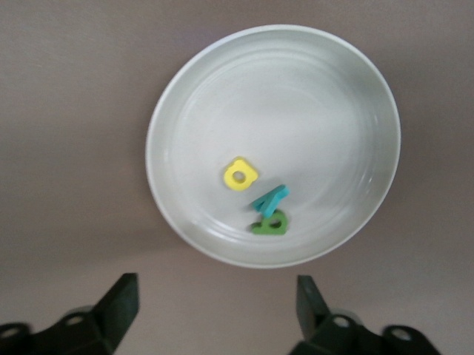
The beige plate at (348, 96) measures 197 mm across.
